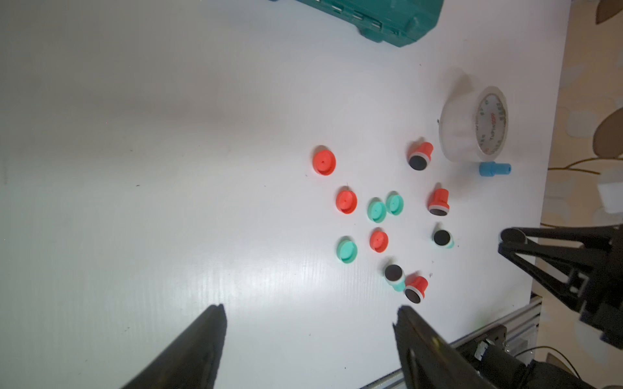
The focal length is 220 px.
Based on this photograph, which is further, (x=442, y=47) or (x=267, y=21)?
(x=442, y=47)

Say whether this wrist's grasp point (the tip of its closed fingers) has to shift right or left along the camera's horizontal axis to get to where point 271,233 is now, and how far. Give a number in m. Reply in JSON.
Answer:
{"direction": "left", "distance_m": 0.041}

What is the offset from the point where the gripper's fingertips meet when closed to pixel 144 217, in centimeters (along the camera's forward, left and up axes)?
(8.2, 13.6, 3.3)

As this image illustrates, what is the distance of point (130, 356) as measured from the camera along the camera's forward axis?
183 mm

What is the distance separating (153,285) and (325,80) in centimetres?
24.7

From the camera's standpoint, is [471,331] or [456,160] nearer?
[456,160]

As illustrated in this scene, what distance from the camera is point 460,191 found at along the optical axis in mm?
368

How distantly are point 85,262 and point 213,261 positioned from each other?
89 mm

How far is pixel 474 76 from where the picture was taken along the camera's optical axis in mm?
354

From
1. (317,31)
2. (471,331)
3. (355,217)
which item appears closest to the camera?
(317,31)

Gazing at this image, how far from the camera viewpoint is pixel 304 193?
0.239m

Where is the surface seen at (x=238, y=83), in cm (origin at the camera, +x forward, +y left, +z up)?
(19.9, 6.7, 9.5)

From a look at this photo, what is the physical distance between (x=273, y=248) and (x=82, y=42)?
0.210 metres

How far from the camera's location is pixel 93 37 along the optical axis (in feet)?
0.506

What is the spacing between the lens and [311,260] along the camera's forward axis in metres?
0.251

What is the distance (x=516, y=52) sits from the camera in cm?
40.3

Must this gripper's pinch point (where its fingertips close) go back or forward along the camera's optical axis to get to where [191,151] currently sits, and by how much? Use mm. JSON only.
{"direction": "forward", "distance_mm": 93}

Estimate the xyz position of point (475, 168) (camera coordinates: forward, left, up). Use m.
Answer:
(0.382, -0.290, 0.042)

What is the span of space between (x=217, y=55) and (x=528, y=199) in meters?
0.655

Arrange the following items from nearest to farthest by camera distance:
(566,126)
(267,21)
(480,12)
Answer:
(267,21)
(480,12)
(566,126)

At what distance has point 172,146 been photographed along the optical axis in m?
0.181

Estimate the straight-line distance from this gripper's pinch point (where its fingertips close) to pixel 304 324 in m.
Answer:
0.187

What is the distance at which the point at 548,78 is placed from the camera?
1.548ft

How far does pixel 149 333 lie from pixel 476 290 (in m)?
0.525

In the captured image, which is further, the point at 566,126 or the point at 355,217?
the point at 566,126

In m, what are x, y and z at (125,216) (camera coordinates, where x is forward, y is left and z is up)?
(0.172, 0.147, -0.017)

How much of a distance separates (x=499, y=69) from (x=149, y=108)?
0.530m
